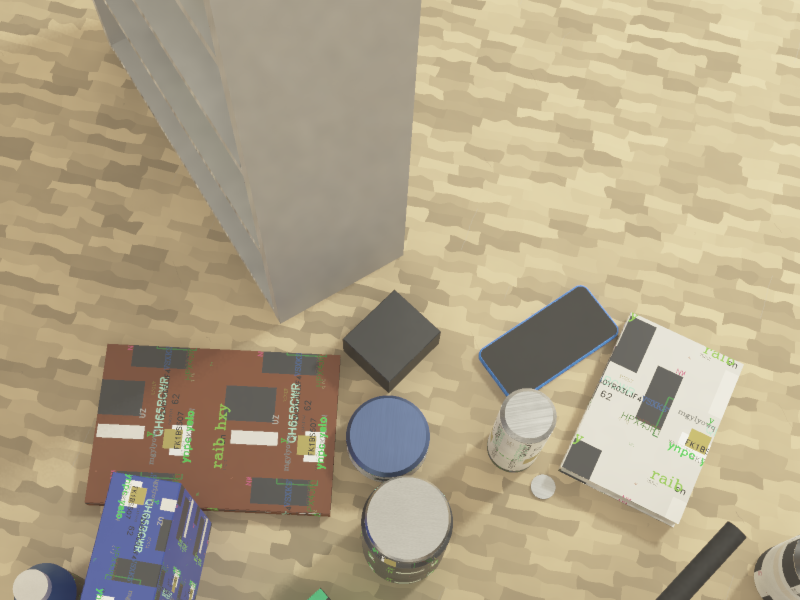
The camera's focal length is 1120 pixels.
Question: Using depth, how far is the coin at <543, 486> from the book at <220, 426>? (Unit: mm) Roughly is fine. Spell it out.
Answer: three hundred thirty-seven millimetres

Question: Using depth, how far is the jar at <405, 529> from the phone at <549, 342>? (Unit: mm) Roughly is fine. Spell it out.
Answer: three hundred two millimetres

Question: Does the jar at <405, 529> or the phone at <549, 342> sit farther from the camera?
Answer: the phone

